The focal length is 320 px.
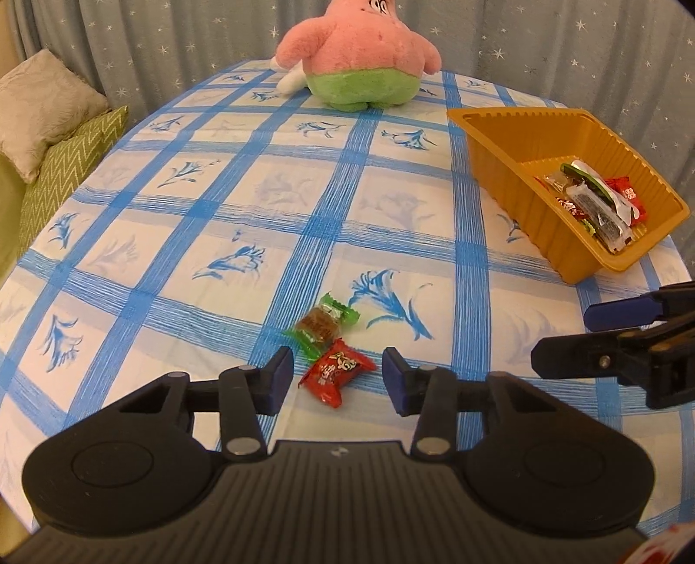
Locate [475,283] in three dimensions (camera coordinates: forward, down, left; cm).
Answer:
(22.6, 0.7, -10.2)

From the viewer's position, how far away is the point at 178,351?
7.46 inches

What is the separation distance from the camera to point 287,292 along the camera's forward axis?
0.220 metres

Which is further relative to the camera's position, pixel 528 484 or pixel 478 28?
pixel 478 28

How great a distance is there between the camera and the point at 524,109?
28.8cm

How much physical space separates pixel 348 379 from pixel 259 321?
0.231 feet

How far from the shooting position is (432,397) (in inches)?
3.12

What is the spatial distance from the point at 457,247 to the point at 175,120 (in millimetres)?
431

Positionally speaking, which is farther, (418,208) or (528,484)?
(418,208)

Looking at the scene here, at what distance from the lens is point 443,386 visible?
0.085 m

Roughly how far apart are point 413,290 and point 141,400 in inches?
7.29

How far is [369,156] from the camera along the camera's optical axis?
1.078 feet

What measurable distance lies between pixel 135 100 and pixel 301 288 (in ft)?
3.497

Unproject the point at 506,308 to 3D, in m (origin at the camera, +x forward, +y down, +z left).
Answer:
(0.211, 0.025, -0.121)

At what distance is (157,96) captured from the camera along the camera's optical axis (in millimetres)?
808

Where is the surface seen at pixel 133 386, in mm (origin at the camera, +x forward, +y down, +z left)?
(171, 73, 134)

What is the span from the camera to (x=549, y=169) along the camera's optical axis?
1.069 feet

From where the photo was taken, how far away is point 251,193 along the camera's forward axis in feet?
0.950

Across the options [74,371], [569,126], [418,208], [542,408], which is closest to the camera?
[542,408]

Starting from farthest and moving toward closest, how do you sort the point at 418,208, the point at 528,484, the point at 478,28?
the point at 478,28, the point at 418,208, the point at 528,484

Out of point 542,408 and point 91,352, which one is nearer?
point 542,408

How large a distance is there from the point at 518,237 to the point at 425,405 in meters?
0.238

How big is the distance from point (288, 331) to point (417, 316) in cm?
8.4
